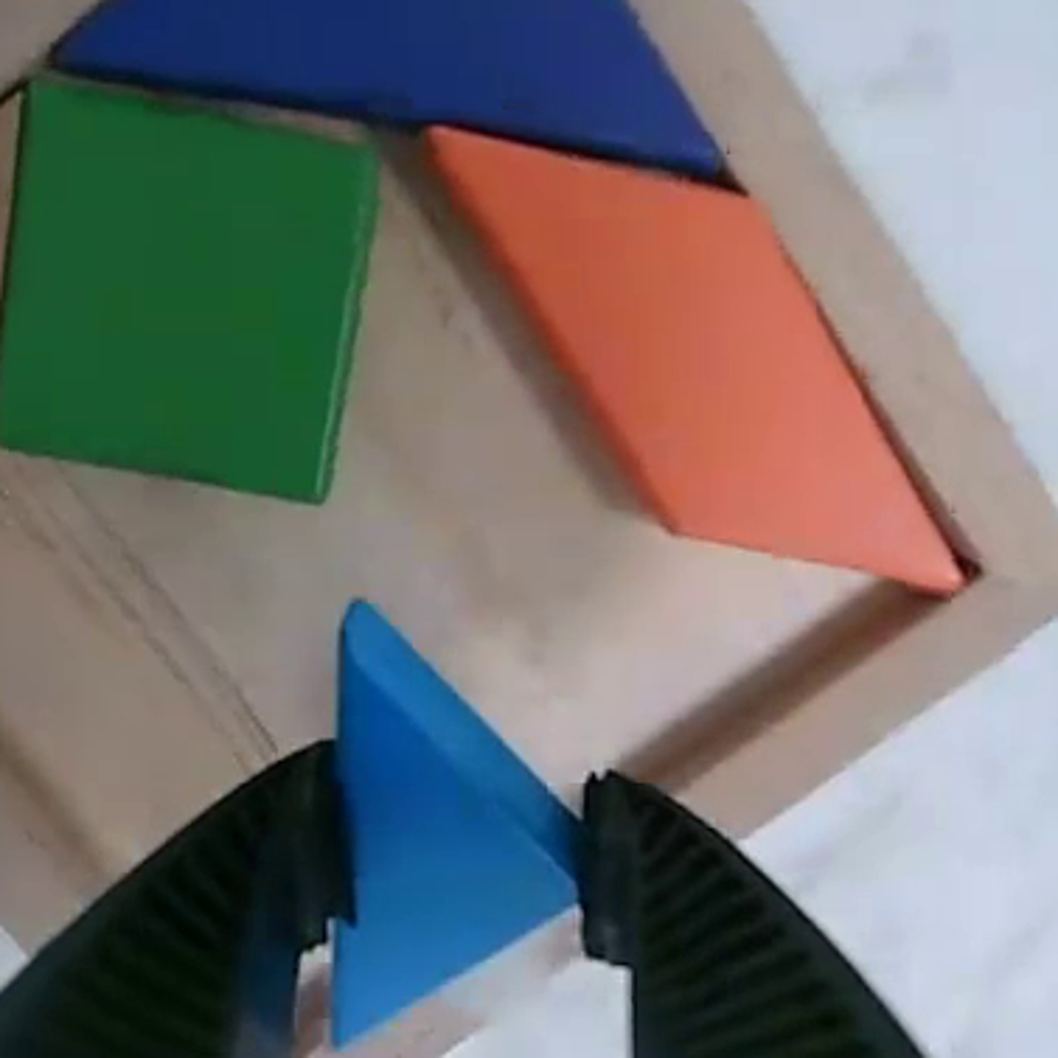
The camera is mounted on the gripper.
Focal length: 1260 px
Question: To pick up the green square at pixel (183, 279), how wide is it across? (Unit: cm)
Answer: 3.3 cm wide.

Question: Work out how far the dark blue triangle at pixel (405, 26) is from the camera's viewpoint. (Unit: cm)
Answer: Maybe 12.0 cm.

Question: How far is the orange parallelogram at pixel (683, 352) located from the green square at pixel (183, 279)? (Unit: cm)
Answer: ~5.0 cm

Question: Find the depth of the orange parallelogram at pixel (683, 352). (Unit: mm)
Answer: Around 131 mm.

